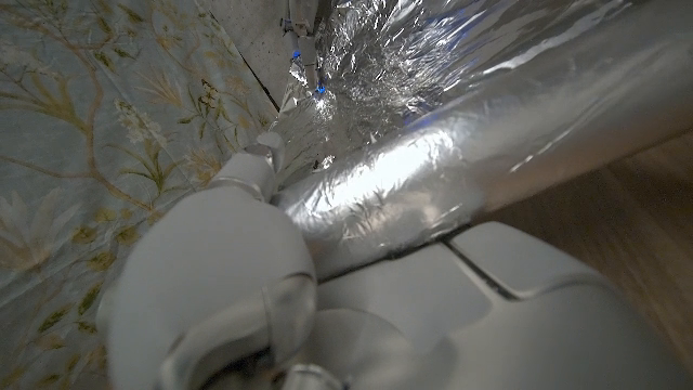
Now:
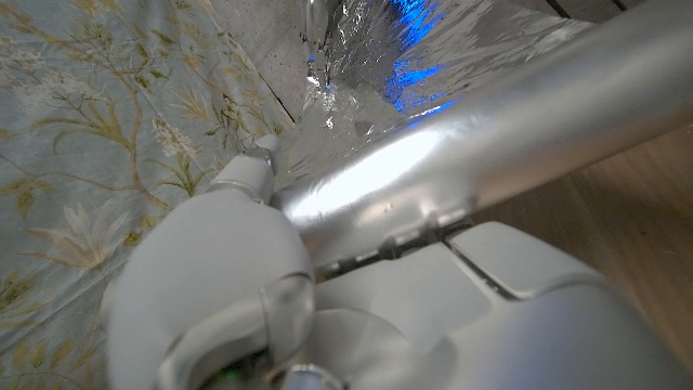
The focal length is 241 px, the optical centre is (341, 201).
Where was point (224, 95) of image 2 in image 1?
[203, 81]
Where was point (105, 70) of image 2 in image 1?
[56, 42]
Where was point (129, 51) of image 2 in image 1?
[88, 24]
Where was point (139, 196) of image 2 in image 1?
[95, 186]
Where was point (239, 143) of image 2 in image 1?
[220, 133]
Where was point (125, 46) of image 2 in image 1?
[83, 18]
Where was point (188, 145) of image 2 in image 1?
[158, 132]
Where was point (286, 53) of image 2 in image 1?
[273, 40]
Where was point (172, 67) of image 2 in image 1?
[141, 47]
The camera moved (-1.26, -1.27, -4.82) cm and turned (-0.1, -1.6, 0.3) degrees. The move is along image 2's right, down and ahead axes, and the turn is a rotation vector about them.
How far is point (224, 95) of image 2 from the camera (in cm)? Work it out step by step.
Match in image 1: (203, 81)
Lens distortion: small, but non-square pixels can throw off triangulation
Depth ≈ 72.6 cm
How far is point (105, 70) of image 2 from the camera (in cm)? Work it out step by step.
Match in image 1: (56, 42)
Lens distortion: small, but non-square pixels can throw off triangulation
Depth ≈ 48.0 cm
